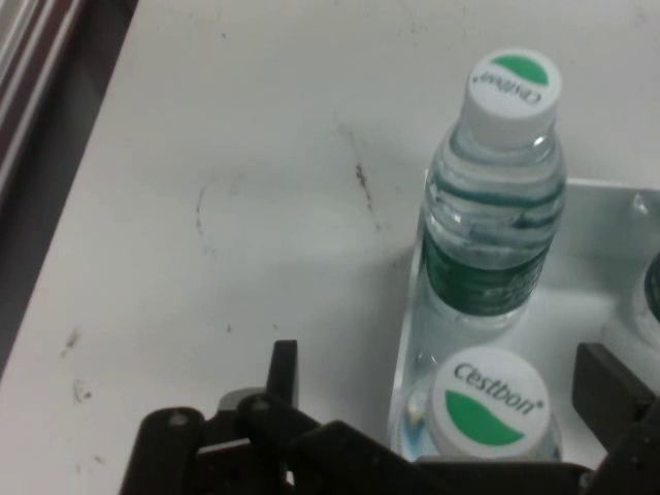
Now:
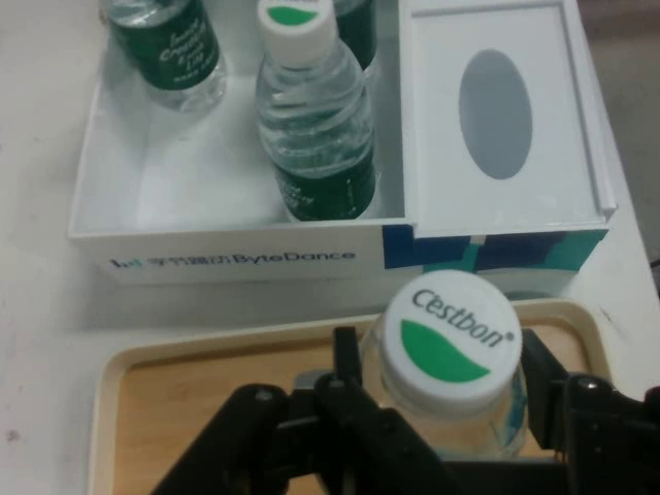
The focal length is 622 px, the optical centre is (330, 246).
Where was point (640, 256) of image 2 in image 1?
out of view
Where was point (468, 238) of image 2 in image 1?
out of view
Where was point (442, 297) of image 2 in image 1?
moved
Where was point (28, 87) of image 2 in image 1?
[274, 253]
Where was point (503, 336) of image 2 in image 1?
moved
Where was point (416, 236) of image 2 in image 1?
out of view
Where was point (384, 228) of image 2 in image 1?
out of view
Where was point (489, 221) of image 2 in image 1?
out of view
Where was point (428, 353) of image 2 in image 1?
moved
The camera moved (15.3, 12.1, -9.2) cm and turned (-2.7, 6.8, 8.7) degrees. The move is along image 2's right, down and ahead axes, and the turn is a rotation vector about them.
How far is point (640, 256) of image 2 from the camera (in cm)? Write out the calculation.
Same point in image 1: out of view, so can't triangulate
Depth ≈ 39.5 cm
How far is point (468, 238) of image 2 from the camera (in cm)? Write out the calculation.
Same point in image 1: out of view, so can't triangulate
Depth ≈ 34.2 cm
